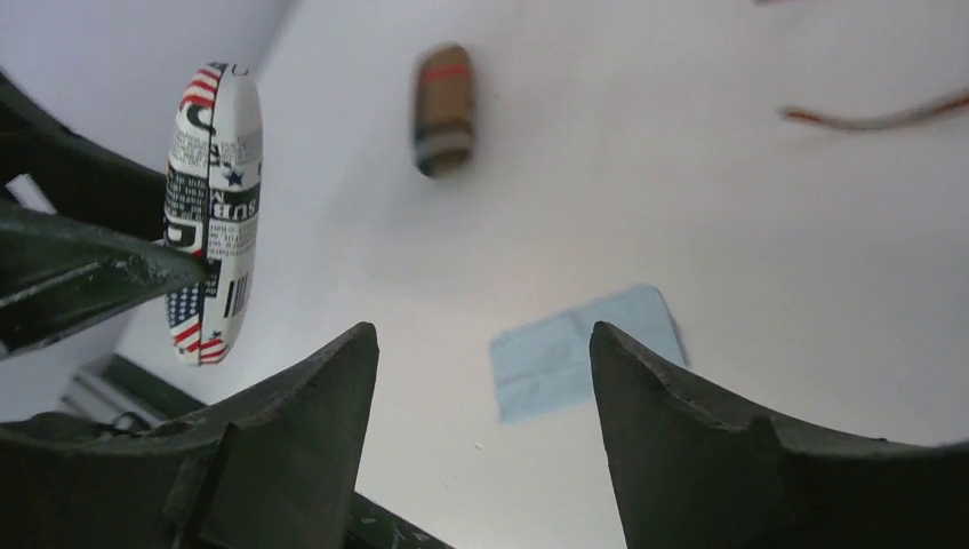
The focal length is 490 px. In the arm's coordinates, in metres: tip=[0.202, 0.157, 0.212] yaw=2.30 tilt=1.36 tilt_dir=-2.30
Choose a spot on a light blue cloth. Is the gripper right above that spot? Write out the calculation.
Light blue cloth: pixel (539, 351)
Spot straight below the gripper: (638, 420)
Offset right in the image ≈ -0.065 m
Offset up in the image ≈ 0.055 m
Image right, in the arm's axes = (cos(yaw), sin(yaw)) = (cos(2.30), sin(2.30)) = (-0.666, 0.746)
Image up, in the arm's axes = (-sin(yaw), cos(yaw)) = (-0.746, -0.666)
Move = offset right × image right + offset up × image up = -0.065 × (-0.666, 0.746) + 0.055 × (-0.746, -0.666) = (0.002, -0.085) m
New position = tip + move = (0.202, 0.157) + (0.002, -0.085) = (0.204, 0.072) m
Distance to move = √(0.002² + (-0.085)²) = 0.085 m
Lined up (within 0.02 m)? 0.085 ≥ 0.02, so no
